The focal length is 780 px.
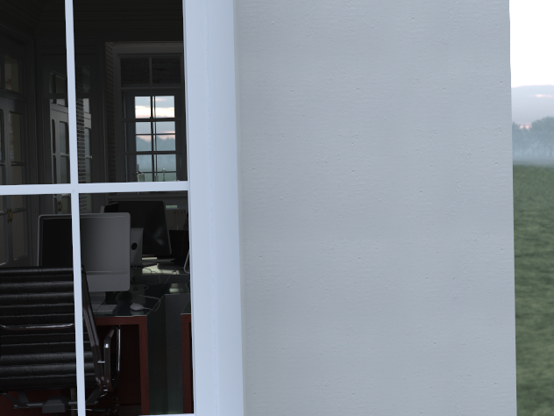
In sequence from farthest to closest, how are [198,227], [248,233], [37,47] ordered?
1. [37,47]
2. [248,233]
3. [198,227]

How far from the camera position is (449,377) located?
2.01 metres

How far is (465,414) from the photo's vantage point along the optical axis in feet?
6.62

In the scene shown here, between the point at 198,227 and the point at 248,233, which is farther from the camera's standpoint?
the point at 248,233

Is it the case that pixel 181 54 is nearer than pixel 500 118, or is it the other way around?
pixel 500 118

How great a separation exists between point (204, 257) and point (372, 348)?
0.50 metres

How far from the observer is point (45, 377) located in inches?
146

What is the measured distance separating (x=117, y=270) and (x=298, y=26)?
2.53 m

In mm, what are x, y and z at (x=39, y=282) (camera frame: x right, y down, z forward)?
(-1073, 334, 3592)

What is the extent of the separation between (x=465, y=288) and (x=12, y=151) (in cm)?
570

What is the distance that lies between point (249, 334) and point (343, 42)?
30.8 inches

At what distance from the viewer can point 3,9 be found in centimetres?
648

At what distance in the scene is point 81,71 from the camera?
746cm

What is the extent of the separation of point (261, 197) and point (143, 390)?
7.19ft

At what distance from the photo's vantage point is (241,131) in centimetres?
197

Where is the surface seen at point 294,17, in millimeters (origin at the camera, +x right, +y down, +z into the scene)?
(46, -485, 1960)

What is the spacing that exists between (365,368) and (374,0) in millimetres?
944

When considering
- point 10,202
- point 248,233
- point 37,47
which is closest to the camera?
point 248,233

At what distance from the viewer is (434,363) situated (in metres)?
2.01

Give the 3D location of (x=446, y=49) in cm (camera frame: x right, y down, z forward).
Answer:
(44, -41, 197)

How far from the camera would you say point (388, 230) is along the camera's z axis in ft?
6.53

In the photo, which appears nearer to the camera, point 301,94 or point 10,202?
point 301,94

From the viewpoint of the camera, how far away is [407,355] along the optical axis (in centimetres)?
201
